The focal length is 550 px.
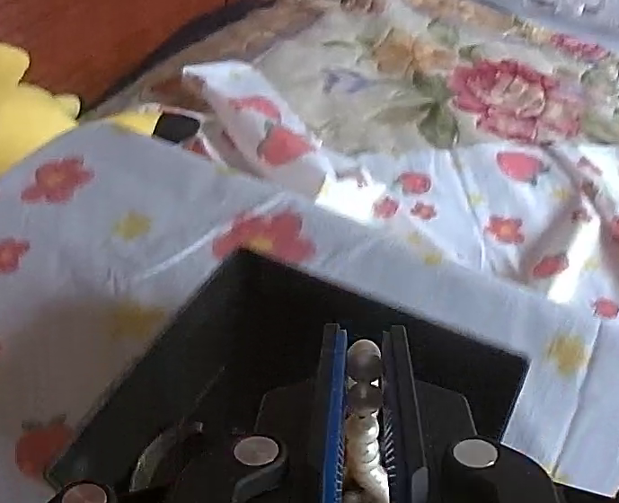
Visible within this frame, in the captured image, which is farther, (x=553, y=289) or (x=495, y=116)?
(x=495, y=116)

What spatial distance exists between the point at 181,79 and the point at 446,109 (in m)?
0.444

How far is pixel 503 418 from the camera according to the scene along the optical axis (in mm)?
174

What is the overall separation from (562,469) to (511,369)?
0.068 m

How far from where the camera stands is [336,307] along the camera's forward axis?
22.2 cm

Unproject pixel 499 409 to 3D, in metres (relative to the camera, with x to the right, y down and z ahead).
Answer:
(0.066, 0.057, 0.183)

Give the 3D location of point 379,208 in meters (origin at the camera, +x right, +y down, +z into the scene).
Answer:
(0.091, -0.055, 0.716)

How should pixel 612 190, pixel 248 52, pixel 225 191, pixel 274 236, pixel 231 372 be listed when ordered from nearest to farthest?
pixel 231 372
pixel 274 236
pixel 225 191
pixel 612 190
pixel 248 52

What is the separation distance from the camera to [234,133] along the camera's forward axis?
71.7 centimetres

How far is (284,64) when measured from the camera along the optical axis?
0.944 meters

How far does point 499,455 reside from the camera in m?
0.078

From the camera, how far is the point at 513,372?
7.39 inches

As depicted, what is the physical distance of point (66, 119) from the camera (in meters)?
0.659

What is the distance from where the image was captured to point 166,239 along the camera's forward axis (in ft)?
1.060

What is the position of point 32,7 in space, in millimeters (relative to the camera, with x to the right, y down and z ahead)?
(-474, -393, 779)

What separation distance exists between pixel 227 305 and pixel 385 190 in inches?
21.18

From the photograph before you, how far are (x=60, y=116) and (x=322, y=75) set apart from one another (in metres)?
0.469

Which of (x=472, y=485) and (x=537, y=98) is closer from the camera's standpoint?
(x=472, y=485)

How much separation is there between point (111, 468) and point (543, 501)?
0.571ft

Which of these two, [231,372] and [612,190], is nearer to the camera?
[231,372]

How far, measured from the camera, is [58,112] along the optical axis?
2.160ft

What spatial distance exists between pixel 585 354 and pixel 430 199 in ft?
1.660

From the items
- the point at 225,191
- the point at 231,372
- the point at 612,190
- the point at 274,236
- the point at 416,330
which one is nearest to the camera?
the point at 416,330
